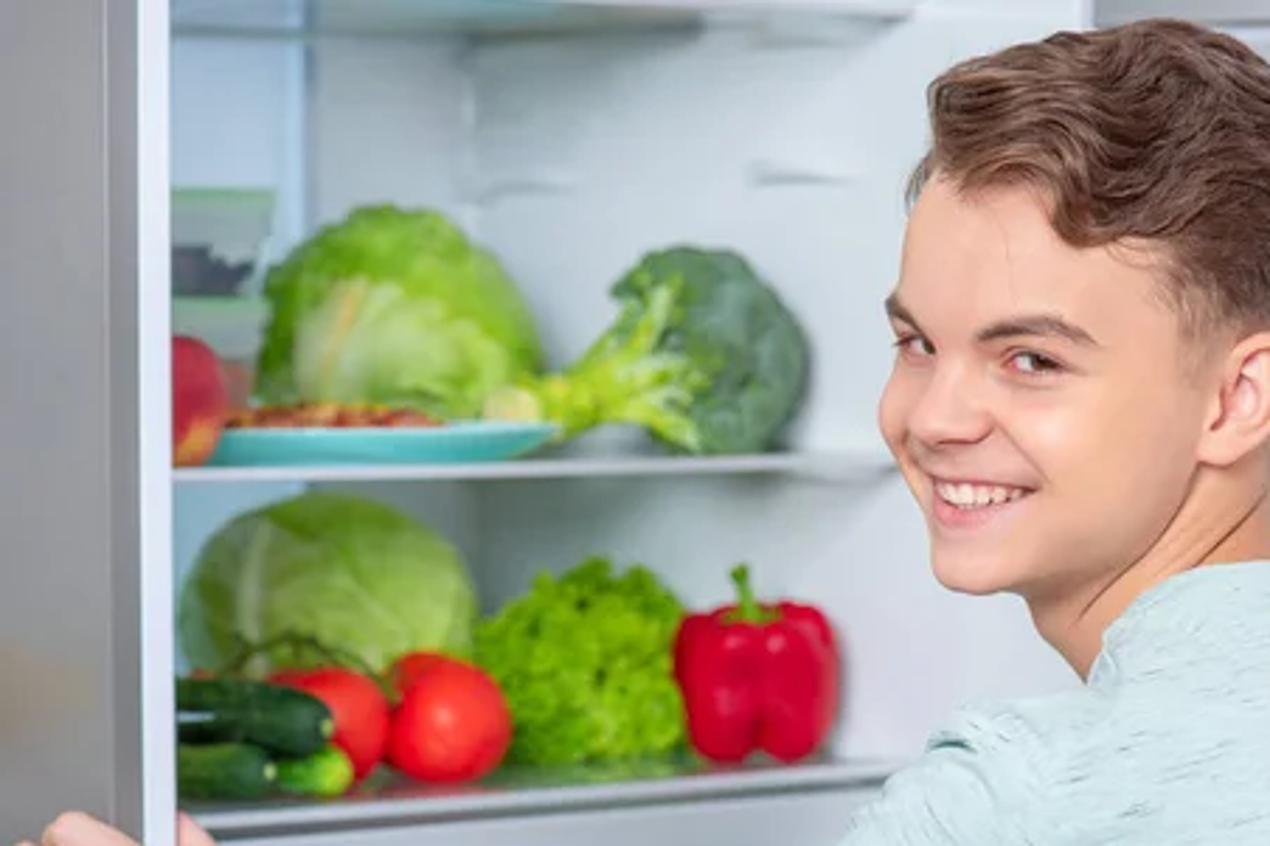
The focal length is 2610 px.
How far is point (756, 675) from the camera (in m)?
2.42
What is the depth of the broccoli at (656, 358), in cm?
241.8
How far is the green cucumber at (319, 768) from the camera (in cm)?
213.7
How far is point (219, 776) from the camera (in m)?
2.09
